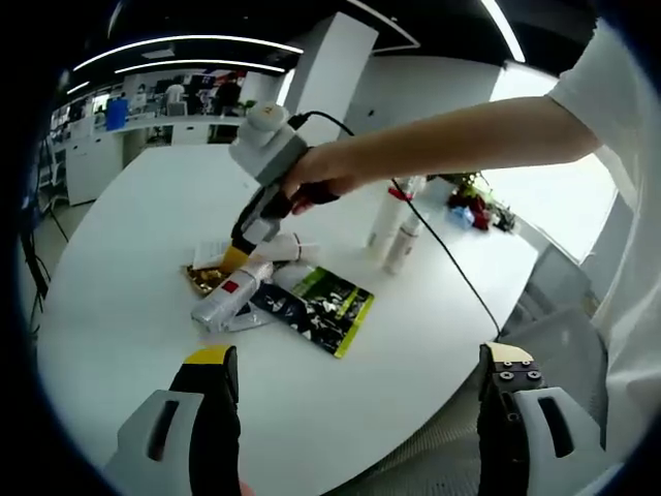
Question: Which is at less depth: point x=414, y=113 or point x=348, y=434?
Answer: point x=348, y=434

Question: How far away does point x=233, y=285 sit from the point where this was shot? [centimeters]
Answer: Close to 19.8 cm.

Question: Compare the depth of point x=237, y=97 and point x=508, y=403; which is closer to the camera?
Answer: Point x=508, y=403 is nearer the lens.

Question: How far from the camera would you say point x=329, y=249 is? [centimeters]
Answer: Somewhere near 37.3 cm.

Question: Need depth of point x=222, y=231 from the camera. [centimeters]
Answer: About 31.2 cm.

